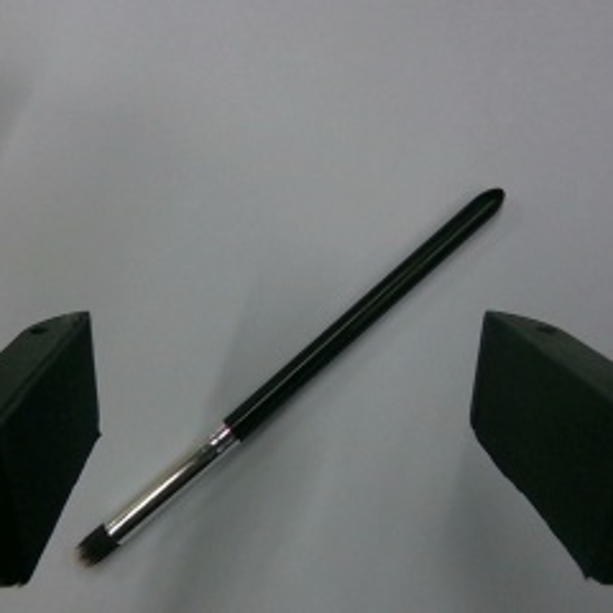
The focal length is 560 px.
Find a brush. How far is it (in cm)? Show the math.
Pixel: (302, 374)
Opposite edges: (85, 557), (503, 192)
Size in pixels = √((503 − 85)² + (557 − 192)²) = 555 px
True size ≈ 15.2 cm
Depth = focal length × true size / size in pixels = 560 × 15.2 / 555 = 15.3 cm
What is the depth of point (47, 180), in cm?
17.6
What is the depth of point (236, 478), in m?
0.146
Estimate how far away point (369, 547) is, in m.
0.139
